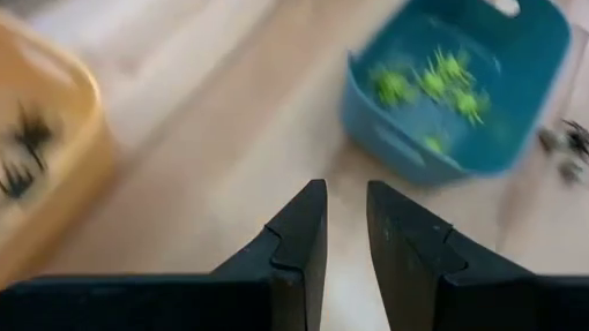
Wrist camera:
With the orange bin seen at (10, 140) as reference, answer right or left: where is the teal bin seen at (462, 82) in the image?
right
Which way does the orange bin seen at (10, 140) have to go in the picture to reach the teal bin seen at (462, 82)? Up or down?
up
